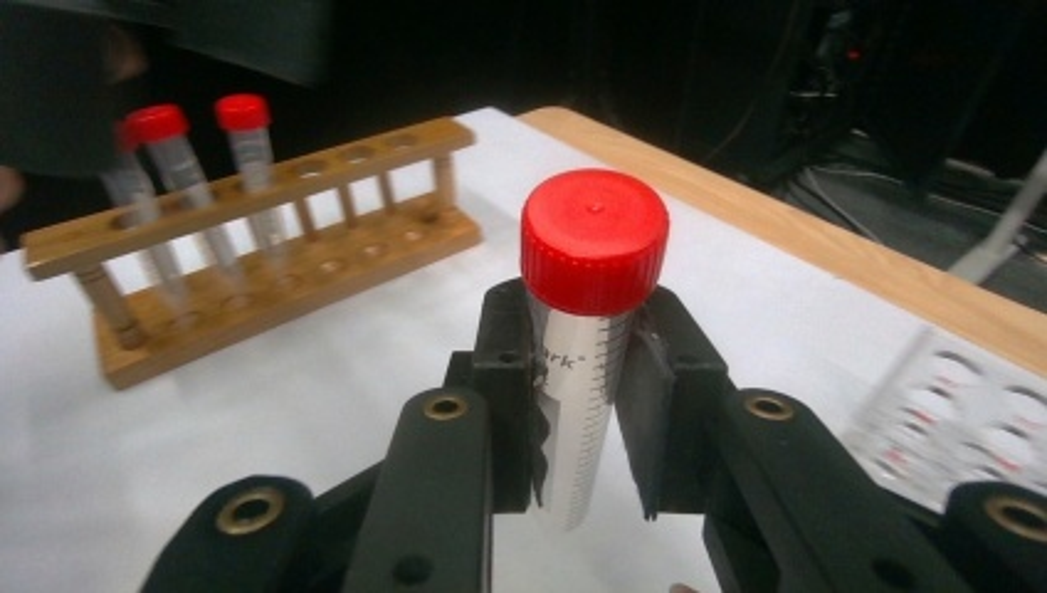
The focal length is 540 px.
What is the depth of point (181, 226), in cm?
27.3
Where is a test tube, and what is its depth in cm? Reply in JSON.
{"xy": [593, 228], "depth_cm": 6.1}
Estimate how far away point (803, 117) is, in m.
1.615
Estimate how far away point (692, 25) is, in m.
1.344
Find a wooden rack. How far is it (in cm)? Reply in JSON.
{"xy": [351, 253], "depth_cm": 36.7}
